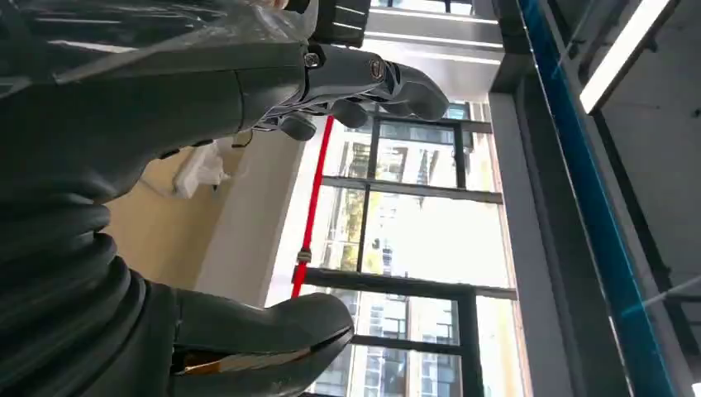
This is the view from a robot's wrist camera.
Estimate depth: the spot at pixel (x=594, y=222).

2.399 meters.

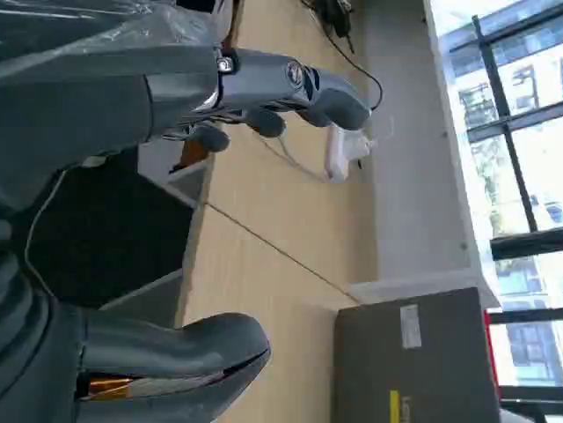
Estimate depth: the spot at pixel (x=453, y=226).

0.840 meters.

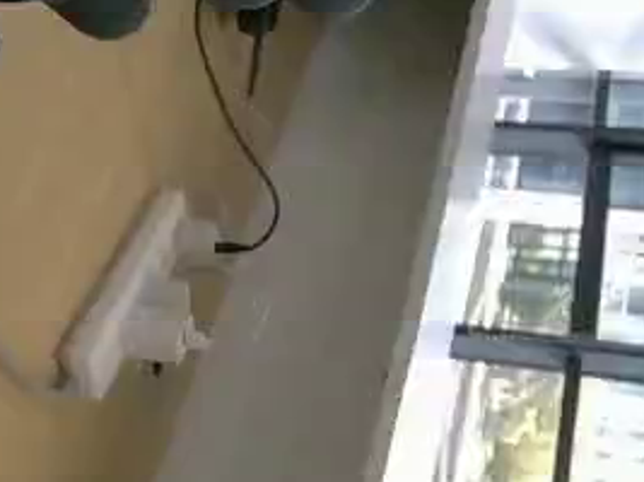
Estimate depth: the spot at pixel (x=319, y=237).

1.136 meters.

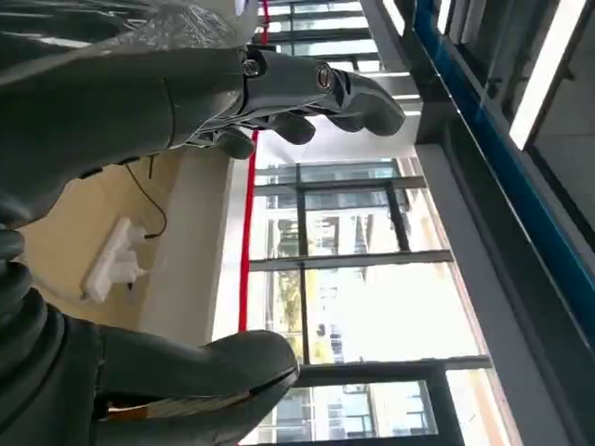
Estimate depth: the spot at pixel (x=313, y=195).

5.471 meters.

